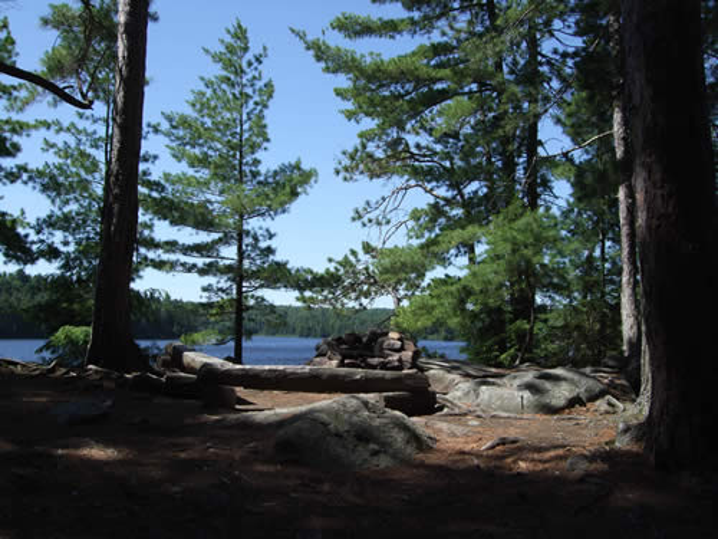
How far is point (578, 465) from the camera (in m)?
3.532
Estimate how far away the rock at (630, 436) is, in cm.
402.3
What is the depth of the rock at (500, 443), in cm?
439.8
